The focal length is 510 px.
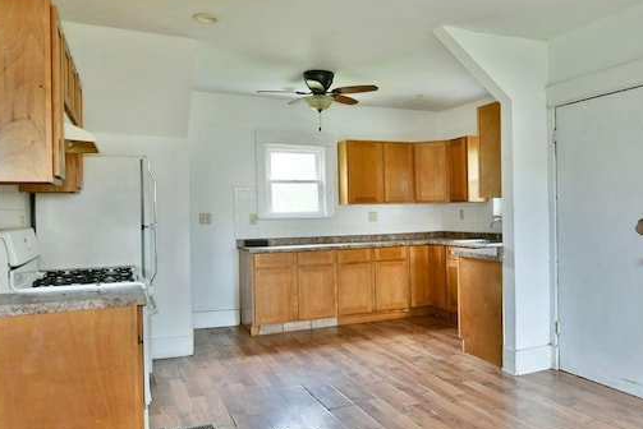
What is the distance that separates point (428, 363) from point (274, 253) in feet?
6.04

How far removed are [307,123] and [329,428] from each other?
3705 millimetres

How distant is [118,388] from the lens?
220cm

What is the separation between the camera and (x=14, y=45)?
75.1 inches

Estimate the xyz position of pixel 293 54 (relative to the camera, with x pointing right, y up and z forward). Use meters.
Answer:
(-0.22, 1.26, 3.97)

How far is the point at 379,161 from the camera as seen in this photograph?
19.3ft

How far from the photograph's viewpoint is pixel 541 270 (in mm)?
3686

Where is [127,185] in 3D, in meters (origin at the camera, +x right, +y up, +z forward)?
(-1.45, 0.22, 3.90)

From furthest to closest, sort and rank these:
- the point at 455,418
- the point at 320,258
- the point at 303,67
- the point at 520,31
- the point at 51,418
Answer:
1. the point at 320,258
2. the point at 303,67
3. the point at 520,31
4. the point at 455,418
5. the point at 51,418

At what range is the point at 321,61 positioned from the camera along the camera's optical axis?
4.20 meters

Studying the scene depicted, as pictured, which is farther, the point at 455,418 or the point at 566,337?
the point at 566,337

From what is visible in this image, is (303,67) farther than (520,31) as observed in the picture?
Yes

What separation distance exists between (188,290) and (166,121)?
1446 mm

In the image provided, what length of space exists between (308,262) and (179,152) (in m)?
1.66

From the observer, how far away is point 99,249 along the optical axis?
12.5 ft

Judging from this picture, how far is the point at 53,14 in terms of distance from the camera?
2.02m

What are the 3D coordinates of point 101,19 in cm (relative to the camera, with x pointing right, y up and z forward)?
(-139, 124, 326)

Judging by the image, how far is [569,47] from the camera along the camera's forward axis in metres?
3.52

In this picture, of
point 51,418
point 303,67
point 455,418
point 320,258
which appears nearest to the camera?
point 51,418

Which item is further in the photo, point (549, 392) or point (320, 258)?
point (320, 258)

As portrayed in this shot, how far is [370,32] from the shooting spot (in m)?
3.50

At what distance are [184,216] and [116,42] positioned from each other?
1531mm

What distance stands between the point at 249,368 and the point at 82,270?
4.63 feet
